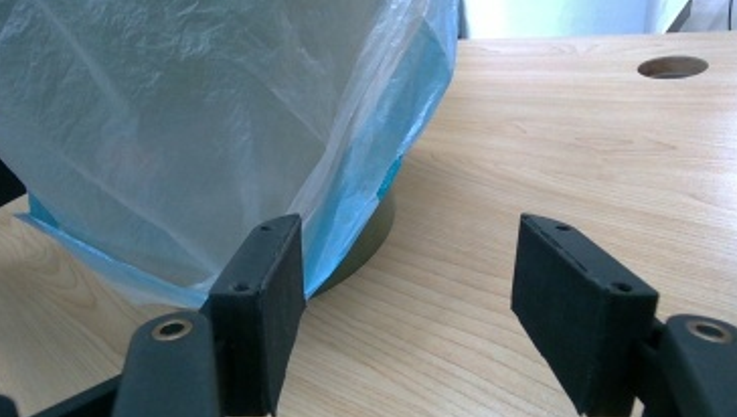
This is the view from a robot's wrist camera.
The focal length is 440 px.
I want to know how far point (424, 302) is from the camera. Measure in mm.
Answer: 226 millimetres.
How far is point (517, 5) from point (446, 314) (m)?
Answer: 1.801 metres.
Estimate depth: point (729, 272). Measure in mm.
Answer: 196 millimetres.
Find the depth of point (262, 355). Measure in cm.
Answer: 7.3 centimetres.
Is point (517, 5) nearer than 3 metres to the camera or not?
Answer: Yep.
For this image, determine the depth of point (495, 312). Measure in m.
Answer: 0.210 metres.
